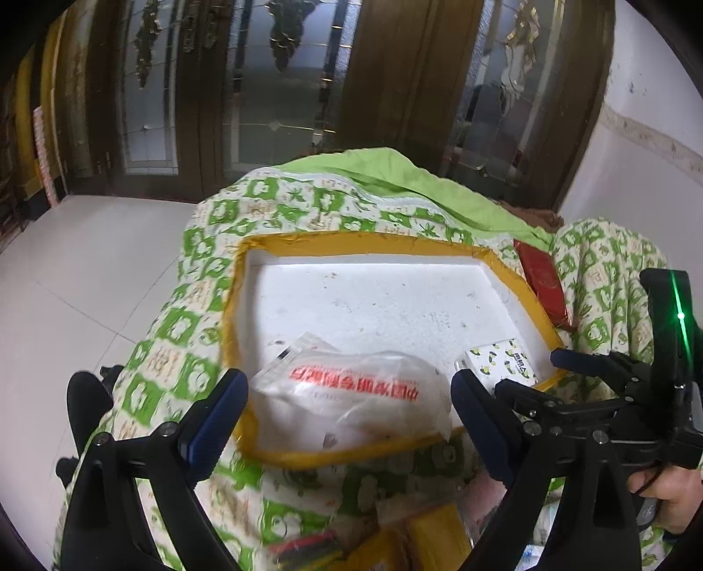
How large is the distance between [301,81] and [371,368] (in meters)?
1.064

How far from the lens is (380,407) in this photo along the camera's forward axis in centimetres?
14.7

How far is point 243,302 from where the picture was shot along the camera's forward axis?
210mm

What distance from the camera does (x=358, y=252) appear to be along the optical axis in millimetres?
275

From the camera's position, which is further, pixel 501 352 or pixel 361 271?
pixel 361 271

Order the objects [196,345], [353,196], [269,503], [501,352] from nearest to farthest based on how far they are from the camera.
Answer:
1. [269,503]
2. [196,345]
3. [501,352]
4. [353,196]

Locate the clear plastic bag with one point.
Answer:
(351, 395)

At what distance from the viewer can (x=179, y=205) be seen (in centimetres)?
115.3

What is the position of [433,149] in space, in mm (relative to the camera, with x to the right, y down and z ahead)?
(320, -560, 890)

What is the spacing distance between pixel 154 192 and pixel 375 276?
153.7 cm

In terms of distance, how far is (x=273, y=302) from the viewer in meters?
0.233

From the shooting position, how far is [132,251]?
88.1 cm

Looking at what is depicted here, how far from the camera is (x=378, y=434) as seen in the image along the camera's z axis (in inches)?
5.64

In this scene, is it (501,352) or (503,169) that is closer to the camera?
(501,352)

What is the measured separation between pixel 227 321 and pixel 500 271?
0.305 metres

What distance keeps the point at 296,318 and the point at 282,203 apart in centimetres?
17.6

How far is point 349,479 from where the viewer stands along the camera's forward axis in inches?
5.86

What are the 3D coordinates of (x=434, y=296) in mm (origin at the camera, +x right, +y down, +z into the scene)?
(91, 0, 281)
